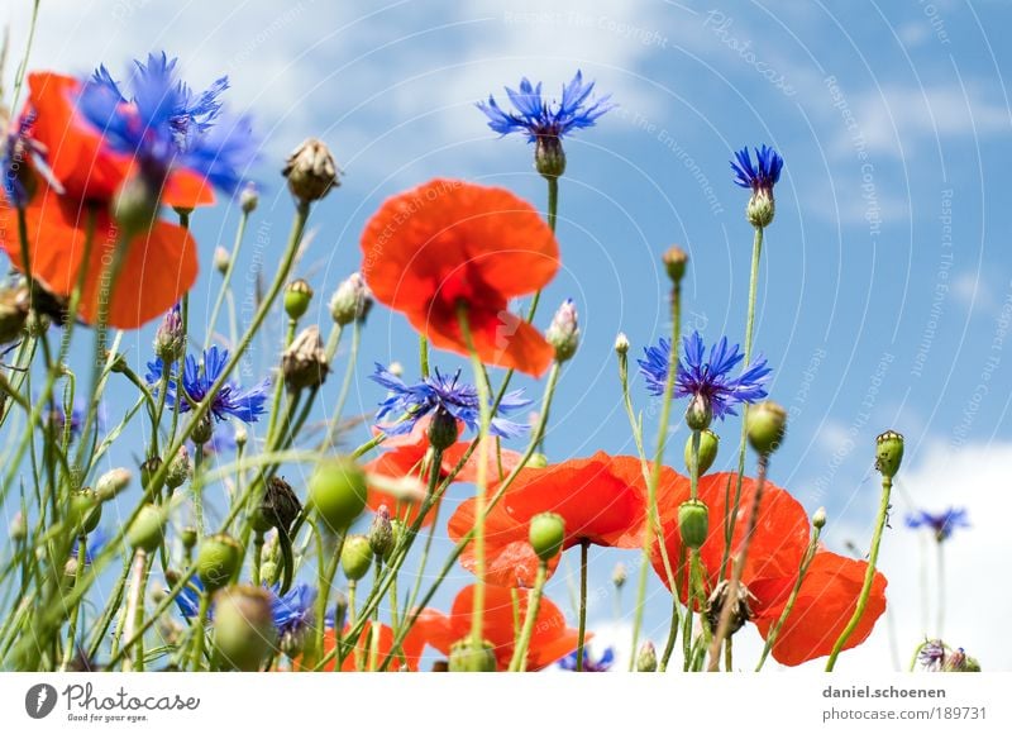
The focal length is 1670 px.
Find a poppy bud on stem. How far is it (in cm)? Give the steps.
Location: (887, 471)
Endpoints: (829, 671), (897, 433)
Span in pixels = √((897 - 829)² + (671 - 433)²) = 248 px
Physical span ≈ 7.7 cm
Distance = focal length × physical span / span in pixels = 1670 × 7.7 / 248 = 51.9 cm
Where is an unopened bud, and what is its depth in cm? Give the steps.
Location: (564, 332)
Endpoints: (561, 362), (567, 299)
Span in pixels = √((567 - 561)² + (362 - 299)²) = 63 px
Physical span ≈ 1.7 cm
Distance = focal length × physical span / span in pixels = 1670 × 1.7 / 63 = 45.1 cm
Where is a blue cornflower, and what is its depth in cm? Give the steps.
Location: (170, 123)
Endpoints: (84, 85), (252, 161)
Span in pixels = √((252 - 84)² + (161 - 85)²) = 184 px
Physical span ≈ 4.8 cm
Distance = focal length × physical span / span in pixels = 1670 × 4.8 / 184 = 43.6 cm
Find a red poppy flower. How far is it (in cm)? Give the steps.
Location: (773, 567)
Endpoints: (662, 486), (867, 635)
Span in pixels = √((867 - 662)² + (635 - 486)²) = 253 px
Physical span ≈ 8.3 cm
Distance = focal length × physical span / span in pixels = 1670 × 8.3 / 253 = 54.8 cm
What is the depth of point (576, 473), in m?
0.513
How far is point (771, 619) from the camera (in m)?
0.554
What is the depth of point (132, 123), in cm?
41.9
